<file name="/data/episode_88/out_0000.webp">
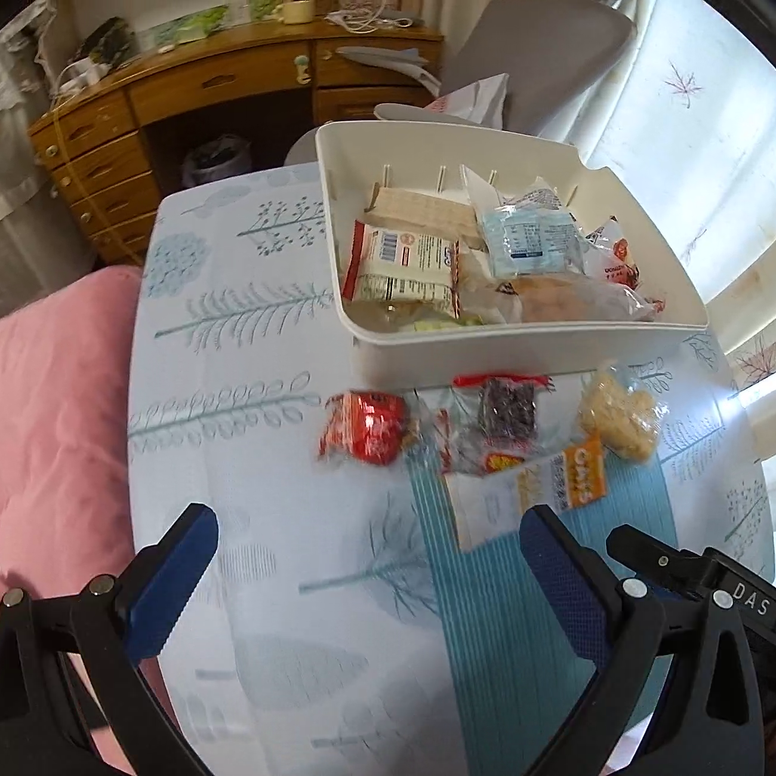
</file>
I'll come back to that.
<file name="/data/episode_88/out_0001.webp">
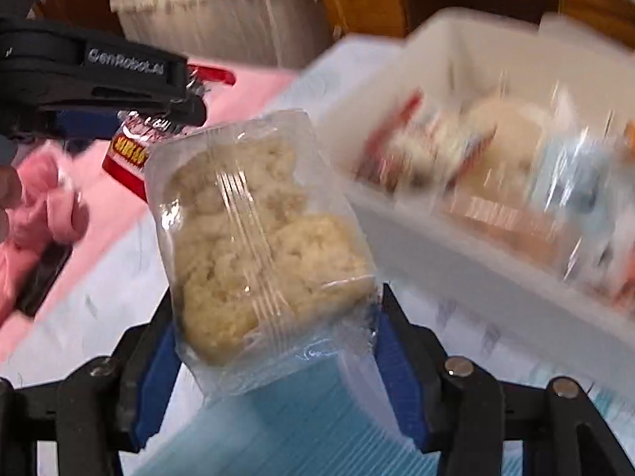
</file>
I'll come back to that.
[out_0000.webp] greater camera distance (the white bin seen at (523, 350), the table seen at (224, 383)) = table
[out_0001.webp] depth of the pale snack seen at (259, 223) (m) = 0.114
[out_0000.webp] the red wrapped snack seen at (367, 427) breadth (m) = 0.057
